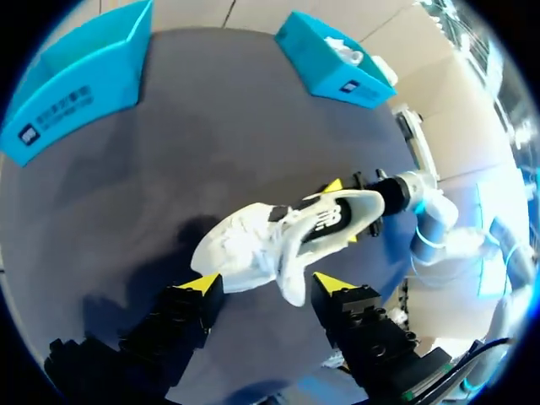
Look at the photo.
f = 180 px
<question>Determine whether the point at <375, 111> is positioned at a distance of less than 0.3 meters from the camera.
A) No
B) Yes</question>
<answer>A</answer>
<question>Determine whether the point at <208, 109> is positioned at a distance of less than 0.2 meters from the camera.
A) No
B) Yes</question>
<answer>A</answer>
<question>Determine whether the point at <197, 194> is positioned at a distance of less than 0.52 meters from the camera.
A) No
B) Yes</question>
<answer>B</answer>
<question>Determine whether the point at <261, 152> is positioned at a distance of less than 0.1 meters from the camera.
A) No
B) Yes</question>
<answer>A</answer>
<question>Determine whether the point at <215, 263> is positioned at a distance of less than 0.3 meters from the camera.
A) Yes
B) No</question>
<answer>A</answer>
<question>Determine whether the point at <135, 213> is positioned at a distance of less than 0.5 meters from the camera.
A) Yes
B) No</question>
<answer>A</answer>
